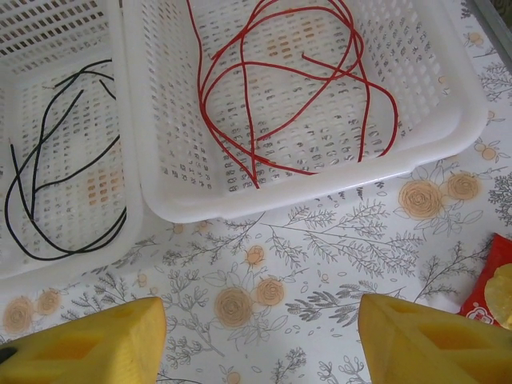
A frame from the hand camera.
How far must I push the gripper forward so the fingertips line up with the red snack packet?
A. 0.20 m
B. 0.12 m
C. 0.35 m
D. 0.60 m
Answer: B. 0.12 m
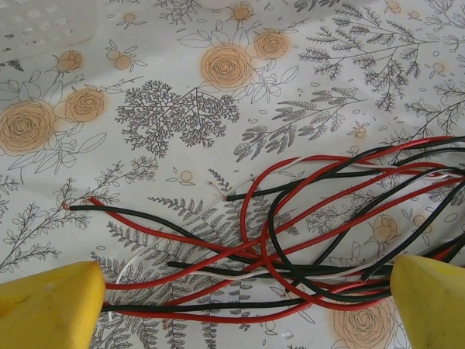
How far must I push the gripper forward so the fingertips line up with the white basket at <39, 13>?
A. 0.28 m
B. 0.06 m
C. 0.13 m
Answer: C. 0.13 m
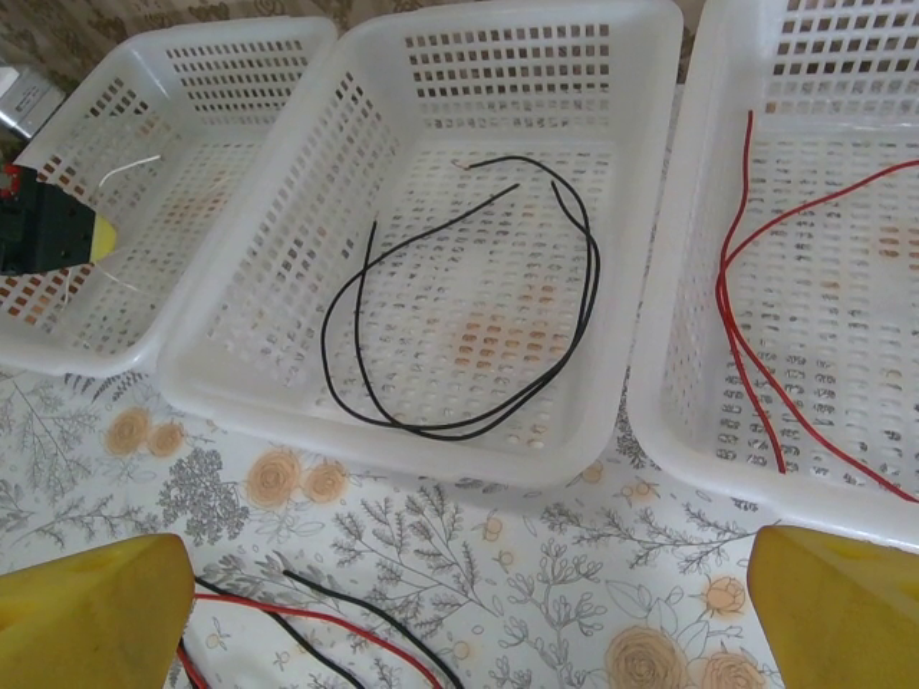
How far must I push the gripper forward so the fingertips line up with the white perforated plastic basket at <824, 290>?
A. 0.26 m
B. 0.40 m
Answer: A. 0.26 m
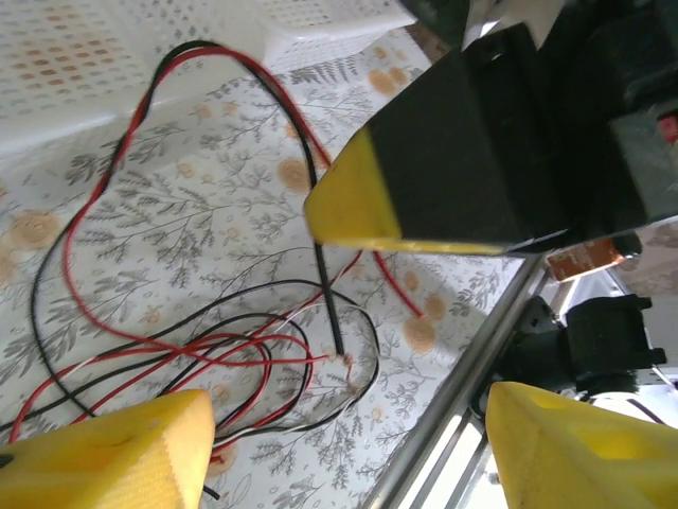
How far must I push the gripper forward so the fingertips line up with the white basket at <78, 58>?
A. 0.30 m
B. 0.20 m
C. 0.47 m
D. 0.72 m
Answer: A. 0.30 m
